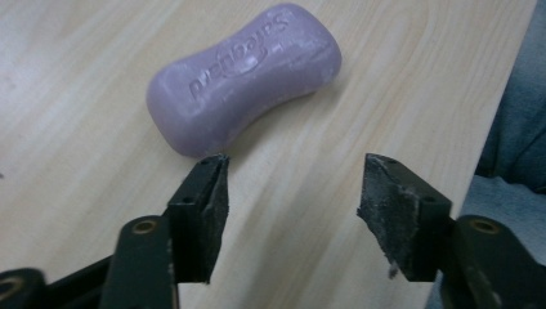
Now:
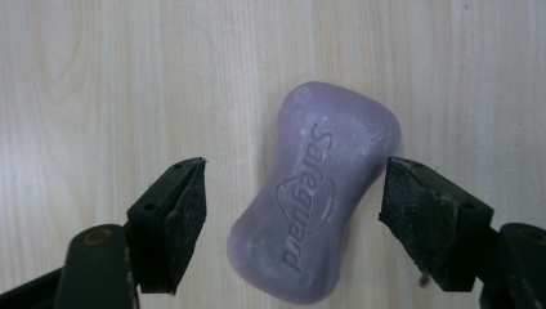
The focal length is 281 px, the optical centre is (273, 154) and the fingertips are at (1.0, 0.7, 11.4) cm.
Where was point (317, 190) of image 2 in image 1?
[251, 52]
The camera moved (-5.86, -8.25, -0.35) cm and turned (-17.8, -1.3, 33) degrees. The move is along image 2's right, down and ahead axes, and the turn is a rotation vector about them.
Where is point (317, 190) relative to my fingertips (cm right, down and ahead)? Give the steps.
In image 1: (251, 52)
Lens distortion: small
Corrected for the turn = (251, 52) rotated by (17.8, 1.3, -33) degrees = (166, -23)
Disparity in y = -23 - 190 = -213 px
Pixels from centre = -23 - 154 = -177 px
Depth = (focal length * move down - pixels from centre * move ahead) / disparity = (281 * (-8.25) - (-177) * (-0.35)) / (-213) = (-2318.25 - 61.95) / (-213) = -2380.2 / (-213) = 11.2 cm
Right of the camera = (x - centre x) * depth / focal length = (317 - 273) * 11.2 / 281 = 1.8 cm
Down from the camera = (y - centre y) * depth / focal length = (190 - 154) * 11.2 / 281 = 1.4 cm
From the fingertips = (right, down, depth) - fingertips = (1.8, 1.4, 11.2) - (1.0, 0.7, 11.4) = (0.8, 0.7, -0.2) cm
Between the fingers? yes
